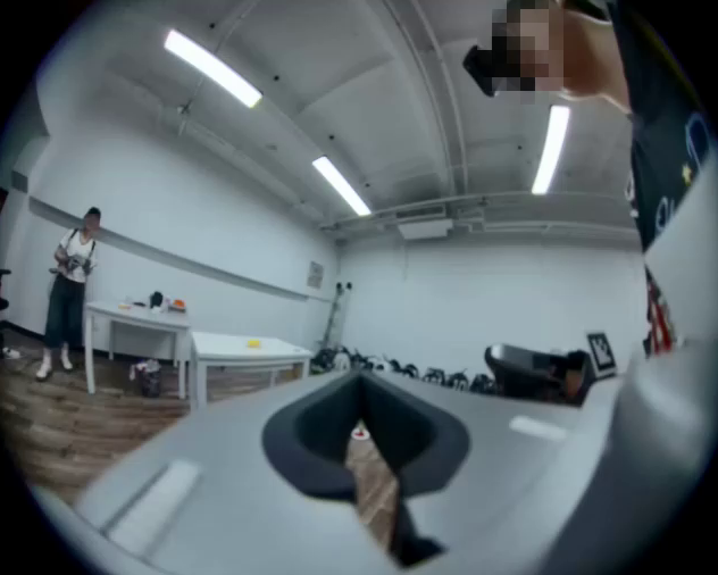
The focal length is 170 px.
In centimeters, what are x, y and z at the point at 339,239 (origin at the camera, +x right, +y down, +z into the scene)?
(-53.7, -130.4, 449.9)

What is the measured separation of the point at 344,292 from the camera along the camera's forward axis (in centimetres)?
415.4

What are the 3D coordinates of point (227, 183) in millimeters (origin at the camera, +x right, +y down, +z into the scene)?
(-2069, -1635, 2062)

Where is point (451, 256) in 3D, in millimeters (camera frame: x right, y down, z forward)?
(1886, -637, 3210)

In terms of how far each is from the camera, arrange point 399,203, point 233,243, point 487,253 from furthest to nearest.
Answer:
point 399,203
point 487,253
point 233,243

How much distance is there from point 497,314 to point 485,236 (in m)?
1.548

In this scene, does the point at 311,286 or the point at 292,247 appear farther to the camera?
the point at 311,286

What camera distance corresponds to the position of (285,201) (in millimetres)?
3058

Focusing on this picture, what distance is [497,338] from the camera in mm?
2479

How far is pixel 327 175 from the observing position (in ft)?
6.680

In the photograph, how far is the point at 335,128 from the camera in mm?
1845

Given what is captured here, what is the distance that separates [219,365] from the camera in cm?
77.0

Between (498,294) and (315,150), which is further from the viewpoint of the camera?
(498,294)

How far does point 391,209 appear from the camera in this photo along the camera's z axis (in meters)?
2.768

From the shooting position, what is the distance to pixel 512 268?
2551 mm

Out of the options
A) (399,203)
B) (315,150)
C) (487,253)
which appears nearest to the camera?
(315,150)

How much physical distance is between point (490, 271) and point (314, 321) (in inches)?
153.35

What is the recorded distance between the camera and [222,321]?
2.224m

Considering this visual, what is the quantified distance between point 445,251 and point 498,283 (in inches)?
47.32

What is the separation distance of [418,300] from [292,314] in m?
2.614

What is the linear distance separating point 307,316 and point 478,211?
4.055 meters

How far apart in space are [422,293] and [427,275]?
0.399m

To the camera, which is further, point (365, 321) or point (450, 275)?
point (365, 321)
